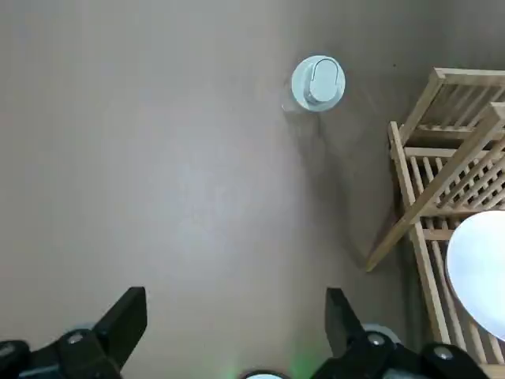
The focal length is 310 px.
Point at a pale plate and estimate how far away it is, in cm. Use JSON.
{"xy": [481, 265], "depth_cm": 44.6}
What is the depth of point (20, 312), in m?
0.665
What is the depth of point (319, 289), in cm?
65.5
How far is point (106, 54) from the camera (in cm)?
55.1
